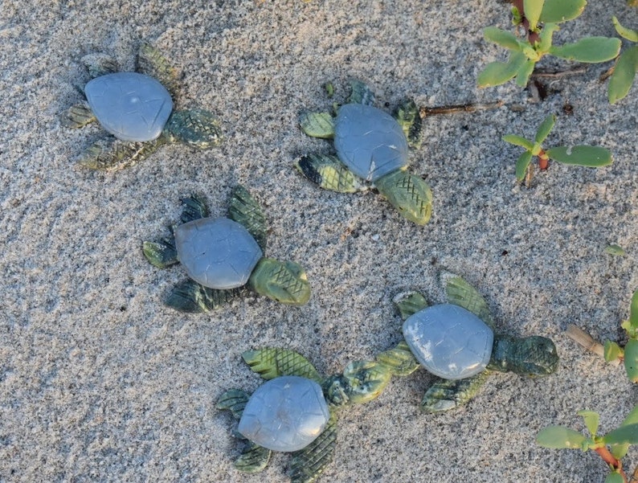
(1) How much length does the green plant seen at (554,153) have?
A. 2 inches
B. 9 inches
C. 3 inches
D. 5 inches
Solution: A
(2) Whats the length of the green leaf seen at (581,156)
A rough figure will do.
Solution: 1 inch.
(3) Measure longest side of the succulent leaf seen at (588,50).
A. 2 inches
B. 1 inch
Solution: B
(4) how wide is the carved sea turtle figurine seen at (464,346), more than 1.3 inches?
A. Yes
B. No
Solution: A
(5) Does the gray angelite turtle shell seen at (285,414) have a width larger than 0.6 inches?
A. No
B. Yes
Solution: B
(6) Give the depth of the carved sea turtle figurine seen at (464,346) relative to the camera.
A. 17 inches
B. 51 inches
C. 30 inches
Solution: A
